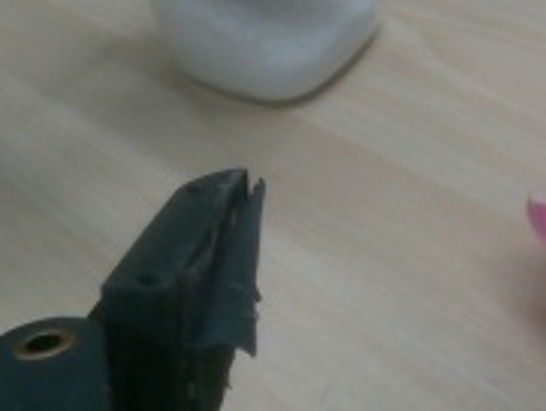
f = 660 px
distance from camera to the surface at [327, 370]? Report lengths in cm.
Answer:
17.0 centimetres
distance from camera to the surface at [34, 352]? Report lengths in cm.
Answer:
6.8 centimetres
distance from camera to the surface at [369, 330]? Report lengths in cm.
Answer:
17.5 centimetres
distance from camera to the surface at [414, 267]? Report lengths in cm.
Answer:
18.4 centimetres
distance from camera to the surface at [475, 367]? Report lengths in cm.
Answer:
16.0 centimetres
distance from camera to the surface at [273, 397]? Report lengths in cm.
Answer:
17.0 centimetres
